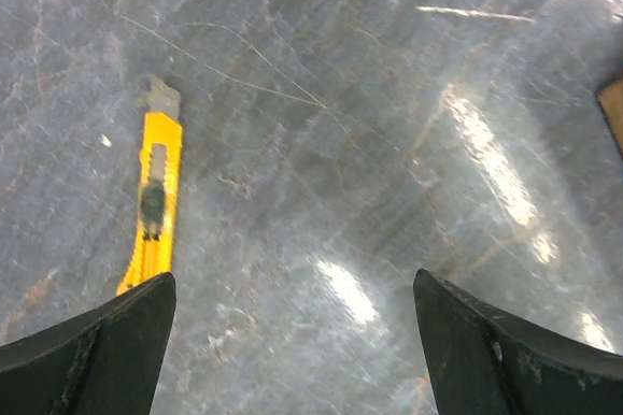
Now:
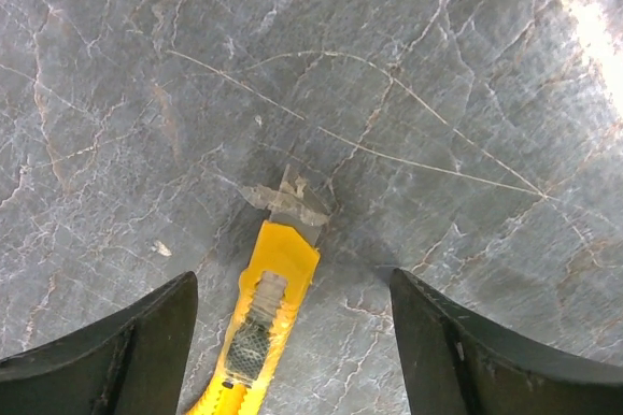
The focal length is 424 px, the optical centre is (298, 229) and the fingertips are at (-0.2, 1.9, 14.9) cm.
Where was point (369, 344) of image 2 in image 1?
[235, 205]
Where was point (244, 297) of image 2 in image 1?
[144, 165]
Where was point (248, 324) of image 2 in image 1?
[149, 182]
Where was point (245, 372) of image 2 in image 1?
[154, 220]
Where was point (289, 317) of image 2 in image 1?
[173, 172]
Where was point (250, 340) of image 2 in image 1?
[152, 193]
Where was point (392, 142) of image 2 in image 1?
[243, 74]
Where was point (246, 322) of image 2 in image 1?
[148, 181]
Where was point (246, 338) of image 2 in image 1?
[150, 191]
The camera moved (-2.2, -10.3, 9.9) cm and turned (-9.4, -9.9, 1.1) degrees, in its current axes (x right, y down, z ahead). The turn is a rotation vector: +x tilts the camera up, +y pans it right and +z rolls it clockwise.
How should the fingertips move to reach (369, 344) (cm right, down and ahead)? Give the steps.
Same point in image 1: (235, 205)
Lens distortion: small
Without the rotation = (235, 205) rotated by (9.4, 9.9, -1.1) degrees = (307, 135)
Parallax in y = 135 - 344 = -209 px
Pixels from centre = 135 - 229 = -94 px
Depth = (focal length * move down - pixels from centre * move ahead) / parallax = (424 * (-10.3) - (-94) * 9.9) / (-209) = (-4367.2 - (-930.6)) / (-209) = -3436.6 / (-209) = 16.4 cm
Right of the camera = (x - centre x) * depth / focal length = (369 - 298) * 16.4 / 424 = 2.7 cm
Down from the camera = (y - centre y) * depth / focal length = (344 - 229) * 16.4 / 424 = 4.4 cm
Offset = (right, down, depth) - fingertips = (2.7, 4.4, 16.4) - (-0.2, 1.9, 14.9) = (2.9, 2.5, 1.5) cm
Would the fingertips close on that exact spot? no
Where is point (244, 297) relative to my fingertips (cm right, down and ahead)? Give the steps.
Same point in image 1: (144, 165)
Lens distortion: small
Without the rotation = (144, 165) rotated by (9.4, 9.9, -1.1) degrees = (217, 98)
Parallax in y = 98 - 297 = -199 px
Pixels from centre = 98 - 229 = -131 px
Depth = (focal length * move down - pixels from centre * move ahead) / parallax = (424 * (-10.3) - (-131) * 9.9) / (-199) = (-4367.2 - (-1296.9)) / (-199) = -3070.3 / (-199) = 15.4 cm
Right of the camera = (x - centre x) * depth / focal length = (244 - 298) * 15.4 / 424 = -2.0 cm
Down from the camera = (y - centre y) * depth / focal length = (297 - 229) * 15.4 / 424 = 2.5 cm
Offset = (right, down, depth) - fingertips = (-2.0, 2.5, 15.4) - (-0.2, 1.9, 14.9) = (-1.8, 0.6, 0.5) cm
Would the fingertips close on that exact spot? yes
